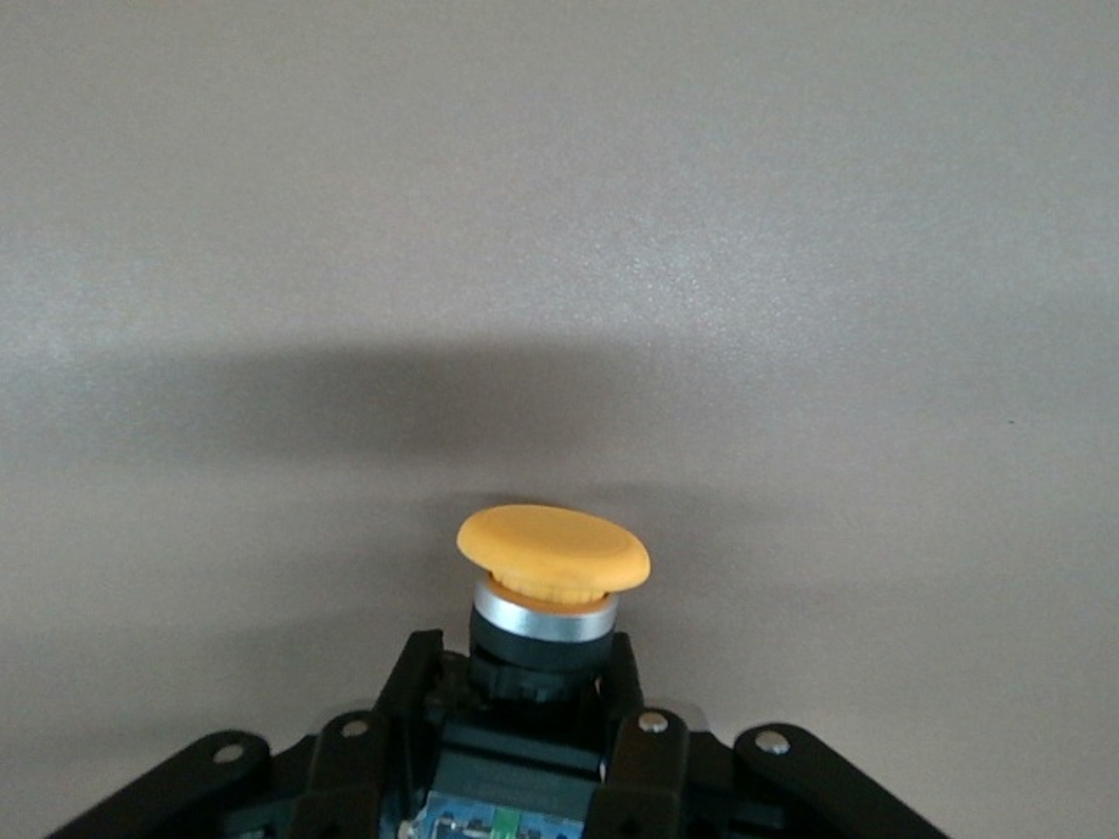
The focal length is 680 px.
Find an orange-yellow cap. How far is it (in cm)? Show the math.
Pixel: (553, 554)
Edge pixels: (459, 542), (649, 569)
Size in the image = √((649 − 459)² + (569 − 542)²) = 192 px
Actual size ≈ 3.8 cm
Distance = focal length × actual size ÷ size in the image = 680 × 3.8 ÷ 192 = 13.5 cm
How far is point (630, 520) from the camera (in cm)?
17.8
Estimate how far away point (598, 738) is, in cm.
12.6
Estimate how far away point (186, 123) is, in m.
0.164
